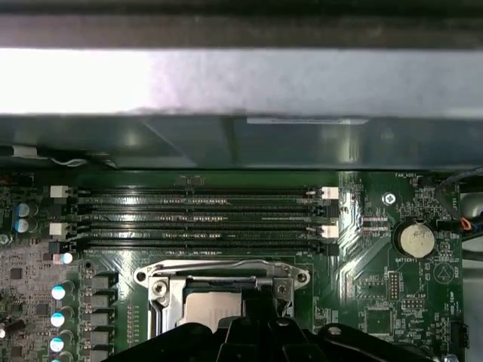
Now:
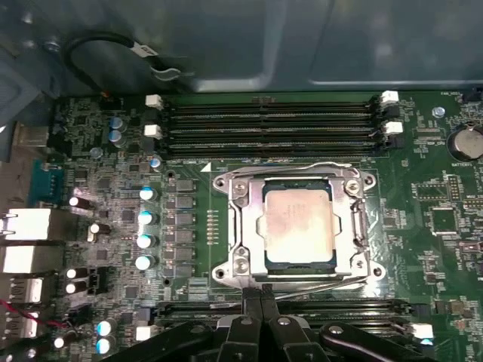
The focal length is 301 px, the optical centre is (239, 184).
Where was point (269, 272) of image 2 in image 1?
out of view
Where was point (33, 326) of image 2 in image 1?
out of view
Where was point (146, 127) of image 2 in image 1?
[51, 225]
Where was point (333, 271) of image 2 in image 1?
out of view
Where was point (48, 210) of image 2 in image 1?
out of view
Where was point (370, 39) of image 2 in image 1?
[297, 153]
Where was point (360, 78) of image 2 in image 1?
[300, 163]
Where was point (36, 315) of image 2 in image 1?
out of view
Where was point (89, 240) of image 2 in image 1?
[2, 336]
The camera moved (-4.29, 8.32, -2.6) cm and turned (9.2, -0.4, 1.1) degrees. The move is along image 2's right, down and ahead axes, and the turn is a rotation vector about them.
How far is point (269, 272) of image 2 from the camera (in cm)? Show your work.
In image 1: out of view, so can't triangulate
Depth by eye ≈ 17.6 cm
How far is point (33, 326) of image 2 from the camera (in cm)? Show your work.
In image 1: out of view, so can't triangulate
Depth by eye ≈ 16.1 cm
